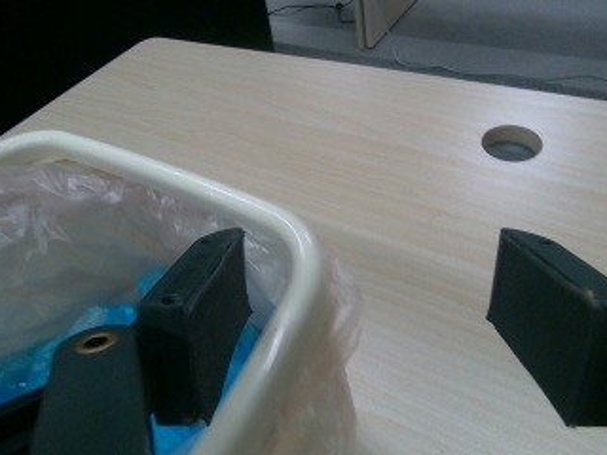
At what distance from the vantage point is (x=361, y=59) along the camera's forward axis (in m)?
1.692

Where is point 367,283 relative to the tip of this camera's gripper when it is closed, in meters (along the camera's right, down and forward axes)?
(0.028, 0.033, 0.175)

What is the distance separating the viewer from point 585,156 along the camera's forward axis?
32.0 cm

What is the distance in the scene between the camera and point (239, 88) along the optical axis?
48.8 centimetres

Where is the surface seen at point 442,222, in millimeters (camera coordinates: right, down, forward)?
(106, -4, 306)

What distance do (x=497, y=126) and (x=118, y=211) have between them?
0.327m

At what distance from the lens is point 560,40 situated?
61.28 inches

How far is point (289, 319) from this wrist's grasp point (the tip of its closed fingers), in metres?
0.029

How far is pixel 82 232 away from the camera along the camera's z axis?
17.8 centimetres

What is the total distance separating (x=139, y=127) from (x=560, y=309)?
480mm

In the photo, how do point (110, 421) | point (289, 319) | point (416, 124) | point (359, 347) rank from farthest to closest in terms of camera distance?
point (416, 124) > point (359, 347) > point (289, 319) > point (110, 421)

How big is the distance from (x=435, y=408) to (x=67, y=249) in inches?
7.94

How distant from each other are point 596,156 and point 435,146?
12.9 centimetres

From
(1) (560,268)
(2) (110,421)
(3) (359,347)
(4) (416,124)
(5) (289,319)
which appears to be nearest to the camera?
(2) (110,421)

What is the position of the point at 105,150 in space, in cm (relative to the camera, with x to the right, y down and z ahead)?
(-7.8, -3.1, 16.9)

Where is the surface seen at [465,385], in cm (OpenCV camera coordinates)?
(9.3, 9.1, 23.0)

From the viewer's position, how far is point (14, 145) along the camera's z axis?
0.572 ft

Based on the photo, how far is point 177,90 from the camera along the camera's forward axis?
0.513 m

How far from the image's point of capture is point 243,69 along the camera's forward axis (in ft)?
1.691

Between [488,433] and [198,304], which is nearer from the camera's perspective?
[198,304]

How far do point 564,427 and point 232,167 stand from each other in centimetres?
32.3

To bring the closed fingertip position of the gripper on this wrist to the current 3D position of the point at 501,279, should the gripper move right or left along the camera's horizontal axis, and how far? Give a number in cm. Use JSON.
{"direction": "right", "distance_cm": 2.9}

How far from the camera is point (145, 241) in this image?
183 millimetres

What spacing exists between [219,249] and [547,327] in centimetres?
6.7

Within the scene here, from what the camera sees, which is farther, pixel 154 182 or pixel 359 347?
pixel 359 347

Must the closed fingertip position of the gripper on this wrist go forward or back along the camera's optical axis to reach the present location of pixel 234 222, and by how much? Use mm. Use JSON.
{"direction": "forward", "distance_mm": 39}

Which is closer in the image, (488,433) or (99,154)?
(99,154)
